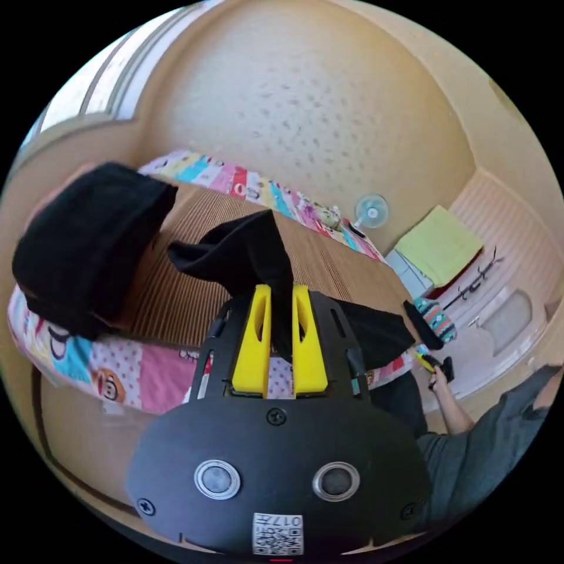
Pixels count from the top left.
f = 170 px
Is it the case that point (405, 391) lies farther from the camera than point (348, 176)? No
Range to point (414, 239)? 1.87 m
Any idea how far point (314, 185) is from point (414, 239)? 1.64 m
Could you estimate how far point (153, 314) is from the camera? 0.27 m
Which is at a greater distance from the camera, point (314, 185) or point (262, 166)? Point (314, 185)
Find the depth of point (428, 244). 1.70 m
